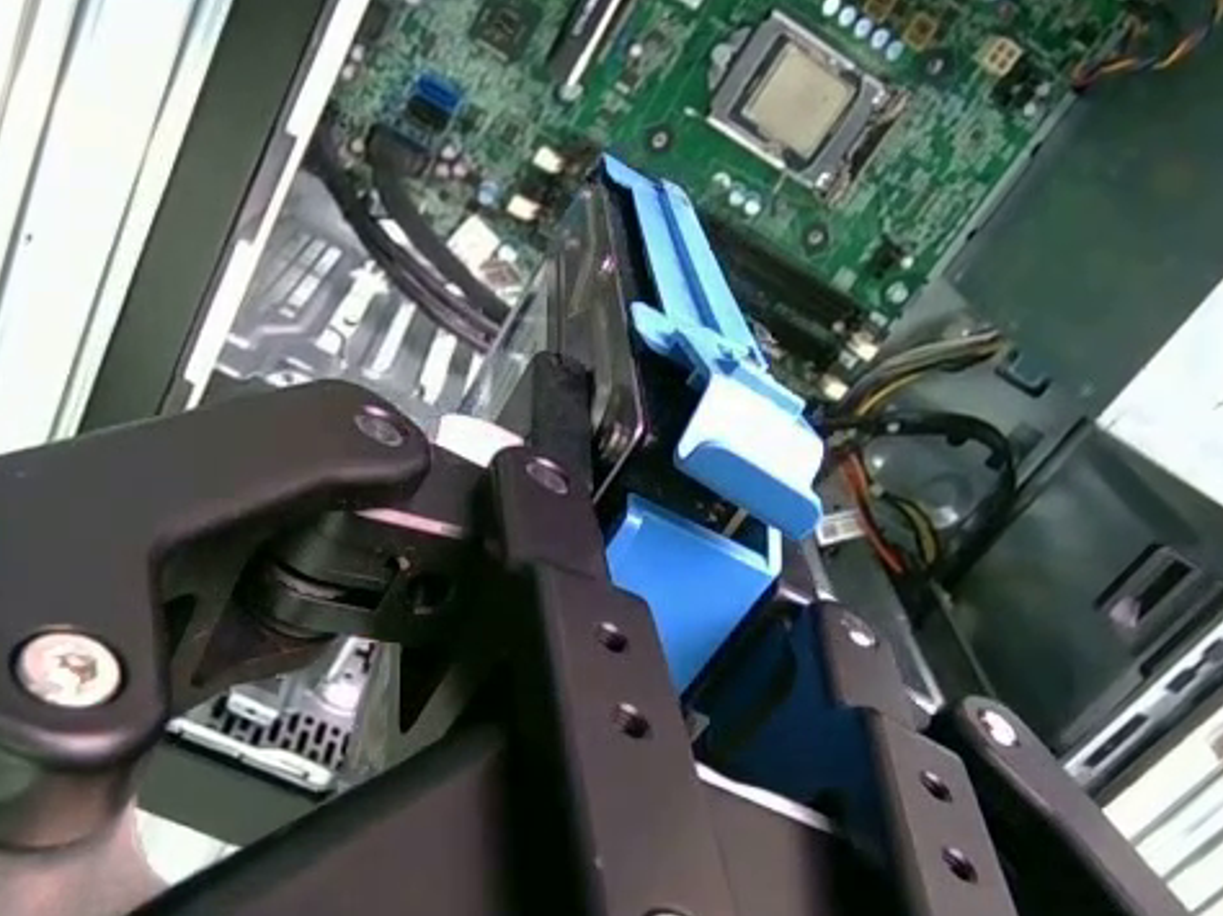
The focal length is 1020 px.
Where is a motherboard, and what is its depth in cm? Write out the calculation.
Position in the image: (842, 81)
Opposite edges: (334, 123), (1051, 123)
Size in pixels = 1051 − 334 = 717 px
Physical size ≈ 27.6 cm
Distance = focal length × physical size / size in pixels = 1020 × 27.6 / 717 = 39.3 cm
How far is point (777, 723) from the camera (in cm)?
11.6
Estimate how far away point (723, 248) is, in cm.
40.8
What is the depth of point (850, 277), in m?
0.420
